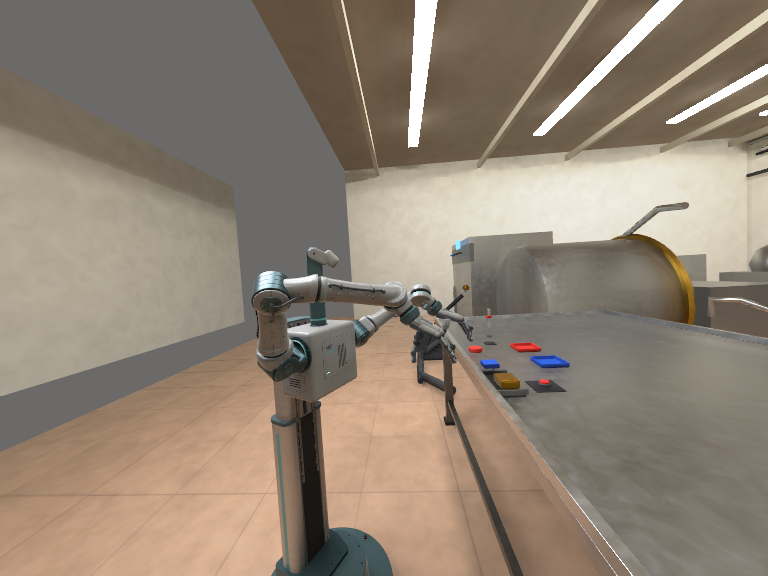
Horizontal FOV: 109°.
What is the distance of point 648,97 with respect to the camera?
532.4 cm

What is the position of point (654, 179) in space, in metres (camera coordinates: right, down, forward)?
(7.723, -3.098, 7.928)

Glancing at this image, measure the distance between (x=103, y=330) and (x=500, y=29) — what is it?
317.65 inches

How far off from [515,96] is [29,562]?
7.640 m

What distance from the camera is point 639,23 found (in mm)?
3696

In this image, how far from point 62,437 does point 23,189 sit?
156.71 inches

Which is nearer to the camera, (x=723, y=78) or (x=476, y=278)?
(x=476, y=278)

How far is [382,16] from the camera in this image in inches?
136.93

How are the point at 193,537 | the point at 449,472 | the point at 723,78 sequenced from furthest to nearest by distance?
the point at 723,78, the point at 449,472, the point at 193,537

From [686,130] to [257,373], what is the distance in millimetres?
11398

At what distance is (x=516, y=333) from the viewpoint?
72.57 inches

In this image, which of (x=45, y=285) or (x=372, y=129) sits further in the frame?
(x=372, y=129)

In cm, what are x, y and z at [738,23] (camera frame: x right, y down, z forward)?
(499.3, -372.6, 391.1)

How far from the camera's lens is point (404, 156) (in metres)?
7.671

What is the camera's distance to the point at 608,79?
494.6cm

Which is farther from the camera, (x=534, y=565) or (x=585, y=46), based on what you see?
(x=585, y=46)

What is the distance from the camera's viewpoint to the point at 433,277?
27.702 feet

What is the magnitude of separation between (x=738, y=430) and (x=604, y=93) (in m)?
7.060

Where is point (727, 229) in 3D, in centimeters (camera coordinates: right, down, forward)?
(974.6, -166.0, 787.8)

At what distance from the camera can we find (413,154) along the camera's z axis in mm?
7577

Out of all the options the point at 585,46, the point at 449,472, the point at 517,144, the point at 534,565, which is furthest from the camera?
the point at 517,144

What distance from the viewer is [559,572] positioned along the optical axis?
119.3 cm

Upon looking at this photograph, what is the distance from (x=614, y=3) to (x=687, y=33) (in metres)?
1.605
